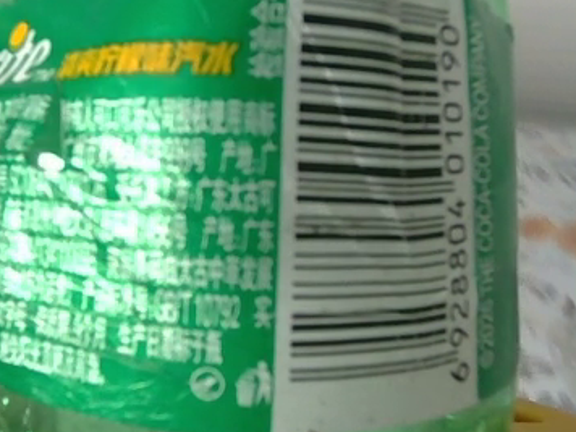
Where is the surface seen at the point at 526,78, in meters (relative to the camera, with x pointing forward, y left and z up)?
(0.686, -0.252, 0.146)

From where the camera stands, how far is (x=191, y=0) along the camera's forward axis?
5.4 centimetres

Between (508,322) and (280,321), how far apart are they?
27 millimetres

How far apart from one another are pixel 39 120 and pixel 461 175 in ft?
0.133

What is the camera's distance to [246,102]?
0.055m

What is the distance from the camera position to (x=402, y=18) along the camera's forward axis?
0.198 ft

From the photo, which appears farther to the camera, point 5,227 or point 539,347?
point 539,347

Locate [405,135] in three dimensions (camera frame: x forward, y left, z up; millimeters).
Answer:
(60, -11, 8)

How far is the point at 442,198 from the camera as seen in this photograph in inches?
2.46

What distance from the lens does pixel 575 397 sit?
45.5 cm

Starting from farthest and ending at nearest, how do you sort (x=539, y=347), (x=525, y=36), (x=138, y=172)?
1. (x=525, y=36)
2. (x=539, y=347)
3. (x=138, y=172)

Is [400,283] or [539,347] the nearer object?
[400,283]

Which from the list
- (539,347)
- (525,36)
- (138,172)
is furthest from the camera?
(525,36)

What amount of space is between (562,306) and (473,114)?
48.8cm

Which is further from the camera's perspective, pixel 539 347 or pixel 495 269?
pixel 539 347

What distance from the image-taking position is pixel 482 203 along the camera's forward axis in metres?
0.066

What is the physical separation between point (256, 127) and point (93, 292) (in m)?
0.020

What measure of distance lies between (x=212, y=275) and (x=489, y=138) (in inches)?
1.26

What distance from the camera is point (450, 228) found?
2.48 inches

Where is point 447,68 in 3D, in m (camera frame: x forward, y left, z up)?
(0.063, -0.016, 0.014)

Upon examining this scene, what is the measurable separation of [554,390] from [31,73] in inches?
18.77

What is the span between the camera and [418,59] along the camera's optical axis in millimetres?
61

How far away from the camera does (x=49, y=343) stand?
0.186 feet
